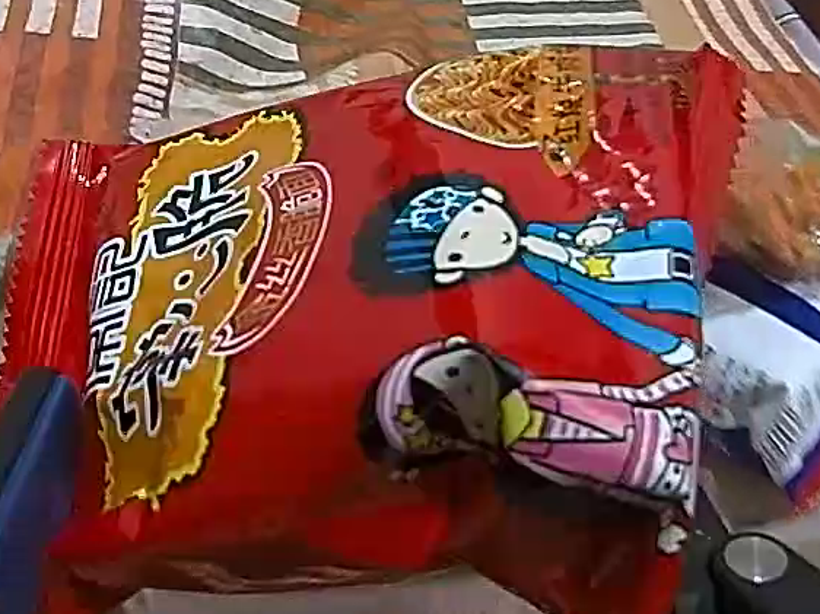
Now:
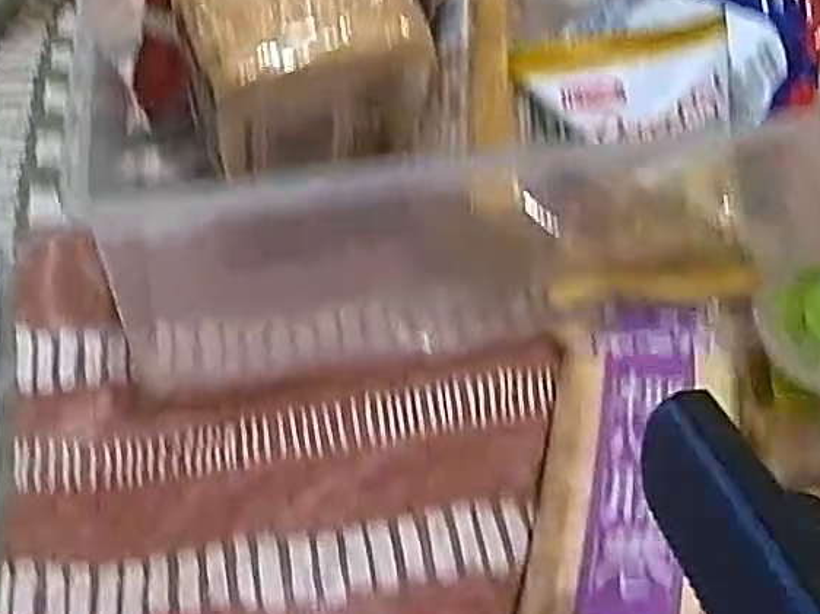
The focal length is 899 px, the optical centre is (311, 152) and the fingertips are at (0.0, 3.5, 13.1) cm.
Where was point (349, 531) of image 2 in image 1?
out of view
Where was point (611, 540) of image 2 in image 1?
out of view
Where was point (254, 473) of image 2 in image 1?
out of view
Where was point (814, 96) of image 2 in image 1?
out of view
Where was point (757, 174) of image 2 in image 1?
[810, 534]
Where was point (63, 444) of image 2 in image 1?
out of view
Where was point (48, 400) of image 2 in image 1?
out of view
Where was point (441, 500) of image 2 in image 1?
out of view
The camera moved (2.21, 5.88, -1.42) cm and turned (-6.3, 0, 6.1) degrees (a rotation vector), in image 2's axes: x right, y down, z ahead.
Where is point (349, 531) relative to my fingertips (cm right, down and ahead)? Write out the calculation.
In image 1: out of view, so can't triangulate
Depth ≈ 19.3 cm
Right of the camera ≈ 0.9 cm
Down from the camera ≈ 8.7 cm
Offset = (right, down, depth) − fingertips = (0.9, 8.7, 19.3) − (0.0, 3.5, 13.1) = (0.9, 5.2, 6.2) cm
Would the fingertips close on that exact spot? no
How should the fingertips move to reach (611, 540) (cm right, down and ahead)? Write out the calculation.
In image 1: out of view, so can't triangulate
Depth ≈ 16.7 cm
Right of the camera ≈ 6.3 cm
Down from the camera ≈ 8.1 cm
Offset = (right, down, depth) − fingertips = (6.3, 8.1, 16.7) − (0.0, 3.5, 13.1) = (6.3, 4.6, 3.6) cm
Would the fingertips close on that exact spot? no
